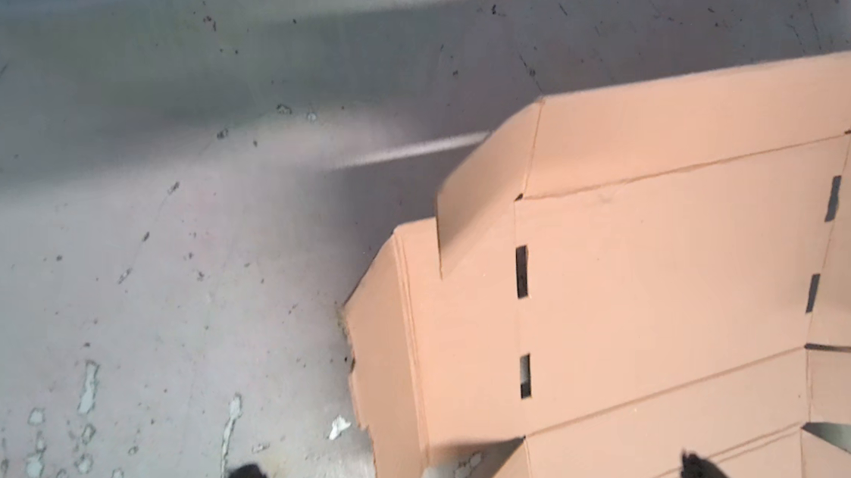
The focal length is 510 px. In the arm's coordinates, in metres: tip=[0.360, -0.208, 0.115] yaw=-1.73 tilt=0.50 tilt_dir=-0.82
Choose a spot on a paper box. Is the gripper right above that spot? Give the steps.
Paper box: at (689, 267)
Where the gripper would land: (395, 317)
Offset right in the picture ≈ 0.126 m
Offset up in the picture ≈ 0.006 m
Picture right, in the arm's axes = (cos(yaw), sin(yaw)) = (cos(-1.73), sin(-1.73)) = (-0.159, -0.987)
Picture up, in the arm's axes = (-sin(yaw), cos(yaw)) = (0.987, -0.159)
Move = offset right · picture right + offset up · picture up = 0.126 · (-0.159, -0.987) + 0.006 · (0.987, -0.159) = (-0.014, -0.125) m
New position = tip + move = (0.360, -0.208) + (-0.014, -0.125) = (0.346, -0.333) m
Length of the move = √((-0.014)² + (-0.125)²) = 0.126 m
Lined up (within 0.02 m)? 0.126 ≥ 0.02, so no
